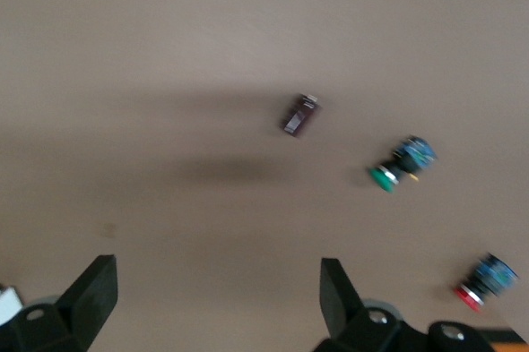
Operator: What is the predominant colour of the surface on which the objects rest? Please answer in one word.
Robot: Beige
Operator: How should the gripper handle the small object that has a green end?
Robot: Grasp it gently across its sides.
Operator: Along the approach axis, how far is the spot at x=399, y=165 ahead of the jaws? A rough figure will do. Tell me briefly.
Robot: Estimated 292 millimeters.
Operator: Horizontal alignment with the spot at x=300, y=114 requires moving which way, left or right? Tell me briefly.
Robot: Right, judging by the image.
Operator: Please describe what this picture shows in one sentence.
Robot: The picture shows a slightly blurred view of several small objects scattered on a plain surface, with the black fingers of a gripper visible along the lower edge.
